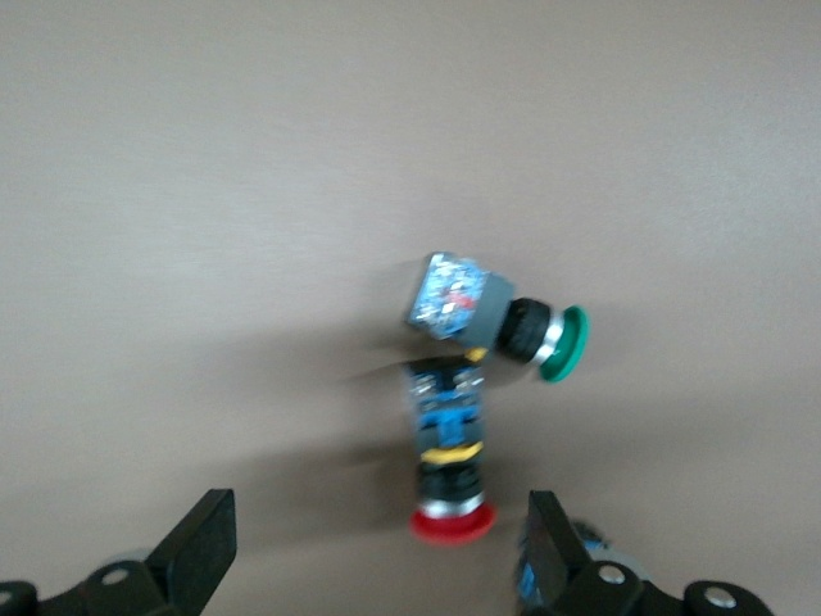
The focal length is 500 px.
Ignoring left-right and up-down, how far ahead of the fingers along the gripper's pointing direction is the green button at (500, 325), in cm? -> Around 6.1 cm.
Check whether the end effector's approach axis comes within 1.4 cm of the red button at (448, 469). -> No.
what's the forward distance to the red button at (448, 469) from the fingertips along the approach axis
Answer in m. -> Around 0.050 m.
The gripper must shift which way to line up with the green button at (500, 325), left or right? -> Right.
